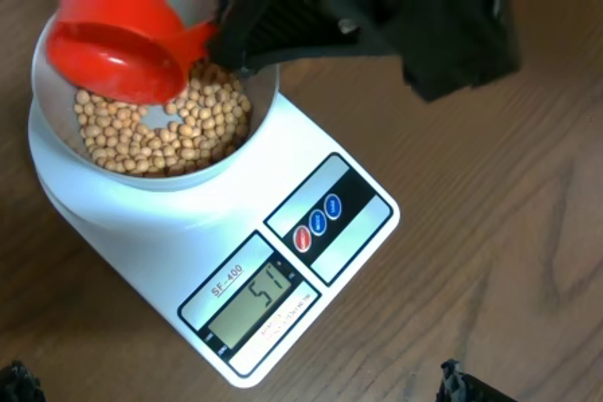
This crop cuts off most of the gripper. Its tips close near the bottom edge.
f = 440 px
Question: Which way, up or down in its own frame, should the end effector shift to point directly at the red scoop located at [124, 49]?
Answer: Up

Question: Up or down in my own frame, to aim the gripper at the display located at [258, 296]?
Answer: Down

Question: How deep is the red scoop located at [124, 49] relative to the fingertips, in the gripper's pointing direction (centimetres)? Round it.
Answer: Approx. 15 centimetres

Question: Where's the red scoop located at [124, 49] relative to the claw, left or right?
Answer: Left

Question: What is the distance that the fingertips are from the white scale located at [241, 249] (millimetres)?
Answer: Approx. 164 millimetres

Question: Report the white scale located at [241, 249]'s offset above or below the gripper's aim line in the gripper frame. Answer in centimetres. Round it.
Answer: Down by 4 centimetres

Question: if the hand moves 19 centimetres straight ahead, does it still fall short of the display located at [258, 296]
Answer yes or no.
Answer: No

